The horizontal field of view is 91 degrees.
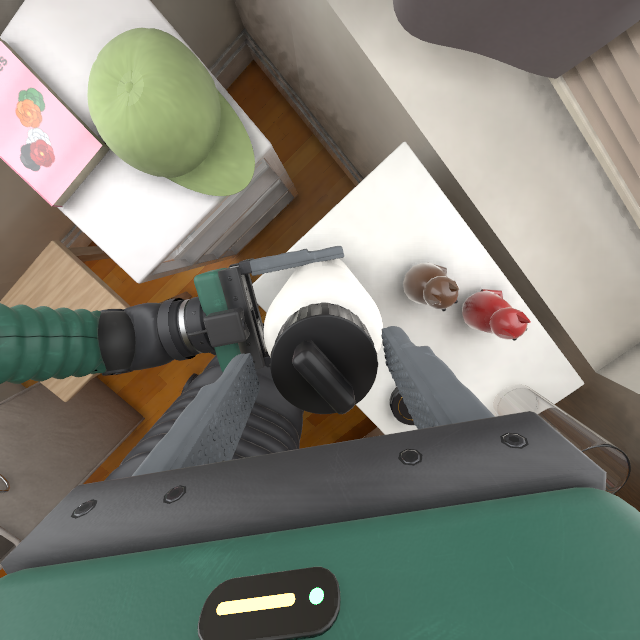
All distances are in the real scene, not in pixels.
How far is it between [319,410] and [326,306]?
0.060 meters

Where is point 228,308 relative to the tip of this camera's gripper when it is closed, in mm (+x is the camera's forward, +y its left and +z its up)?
(137, 94, 35)

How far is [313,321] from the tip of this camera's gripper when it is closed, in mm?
29

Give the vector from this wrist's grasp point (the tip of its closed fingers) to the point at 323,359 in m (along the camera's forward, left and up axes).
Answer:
(-0.026, -0.002, 0.003)

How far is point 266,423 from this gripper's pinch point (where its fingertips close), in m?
0.461

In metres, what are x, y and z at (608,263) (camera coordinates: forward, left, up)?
(0.525, -0.487, 0.095)

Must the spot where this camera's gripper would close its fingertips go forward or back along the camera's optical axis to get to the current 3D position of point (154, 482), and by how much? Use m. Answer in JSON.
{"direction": "back", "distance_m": 0.113}

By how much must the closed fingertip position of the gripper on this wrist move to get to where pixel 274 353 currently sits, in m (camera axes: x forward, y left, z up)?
(-0.013, 0.024, 0.005)

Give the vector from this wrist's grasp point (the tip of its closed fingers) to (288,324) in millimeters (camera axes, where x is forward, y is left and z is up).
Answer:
(-11, 17, 21)

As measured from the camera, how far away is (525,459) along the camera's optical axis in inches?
2.25

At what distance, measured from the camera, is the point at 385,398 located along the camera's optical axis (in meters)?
0.517

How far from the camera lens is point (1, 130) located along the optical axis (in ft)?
1.574

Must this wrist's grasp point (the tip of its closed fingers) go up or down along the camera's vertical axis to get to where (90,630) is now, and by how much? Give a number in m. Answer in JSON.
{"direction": "down", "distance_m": 0.020}

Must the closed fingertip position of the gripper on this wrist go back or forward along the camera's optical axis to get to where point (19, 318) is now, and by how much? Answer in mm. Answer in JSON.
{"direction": "forward", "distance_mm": 76}

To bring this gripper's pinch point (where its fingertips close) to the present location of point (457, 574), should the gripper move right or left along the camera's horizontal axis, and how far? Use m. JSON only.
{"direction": "right", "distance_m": 0.019}

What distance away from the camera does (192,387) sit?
0.655 meters

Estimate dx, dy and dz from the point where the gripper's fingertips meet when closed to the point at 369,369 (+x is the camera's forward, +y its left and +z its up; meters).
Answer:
(-0.011, -0.028, -0.004)

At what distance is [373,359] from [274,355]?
0.055m

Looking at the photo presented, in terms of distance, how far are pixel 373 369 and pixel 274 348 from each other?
0.056 m

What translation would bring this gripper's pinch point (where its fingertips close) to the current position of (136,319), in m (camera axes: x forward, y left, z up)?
(0.153, 0.199, 0.024)
